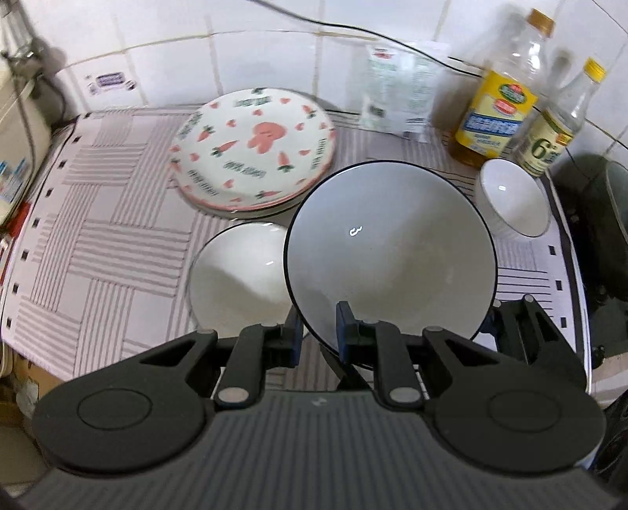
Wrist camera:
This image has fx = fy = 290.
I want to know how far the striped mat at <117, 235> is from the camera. From the viewpoint of this photo, the striped mat at <117, 235> is 31.1 cm away.
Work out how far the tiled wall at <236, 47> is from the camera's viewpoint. In this image, the depth of the tiled wall at <236, 47> is roughly 33.0 cm.
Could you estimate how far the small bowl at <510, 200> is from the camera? In this image, the depth of the small bowl at <510, 200> is roughly 34.7 cm.
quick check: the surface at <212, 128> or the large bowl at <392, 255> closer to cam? In this photo, of the surface at <212, 128> and the large bowl at <392, 255>, the one closer to the camera is the large bowl at <392, 255>.
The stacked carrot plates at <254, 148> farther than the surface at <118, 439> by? The depth offset of the stacked carrot plates at <254, 148> relative to the surface at <118, 439> is 30.7 cm.
